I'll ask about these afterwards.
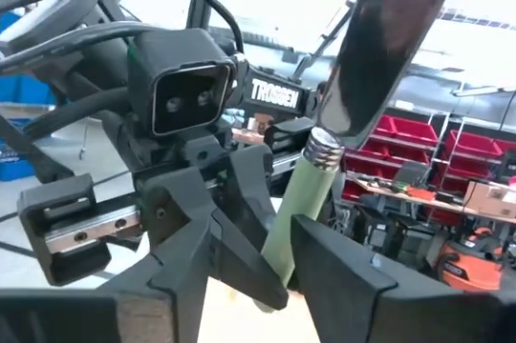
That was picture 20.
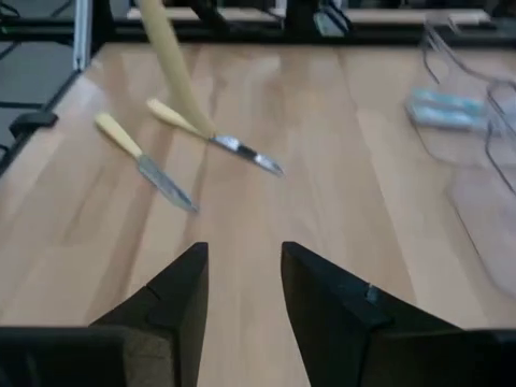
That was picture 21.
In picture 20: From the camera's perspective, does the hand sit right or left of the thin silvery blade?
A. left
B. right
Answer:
A.
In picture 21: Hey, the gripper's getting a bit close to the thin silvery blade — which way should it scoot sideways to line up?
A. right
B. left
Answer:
B.
